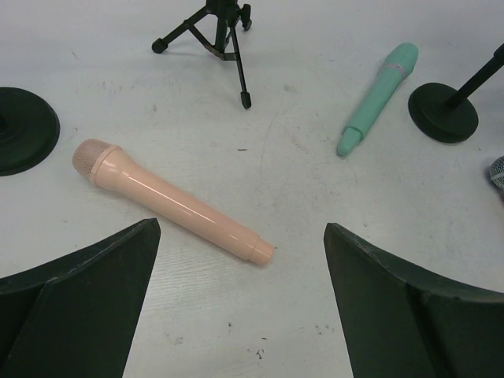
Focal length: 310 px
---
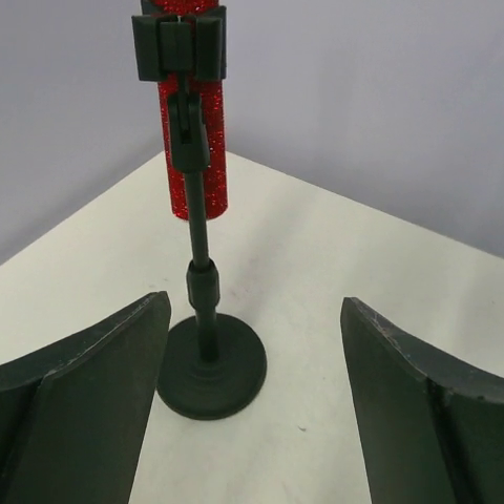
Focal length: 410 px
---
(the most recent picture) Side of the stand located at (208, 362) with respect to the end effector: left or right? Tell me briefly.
The lateral correction needed for the stand located at (208, 362) is to the left.
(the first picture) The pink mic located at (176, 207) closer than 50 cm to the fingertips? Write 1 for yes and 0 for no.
1
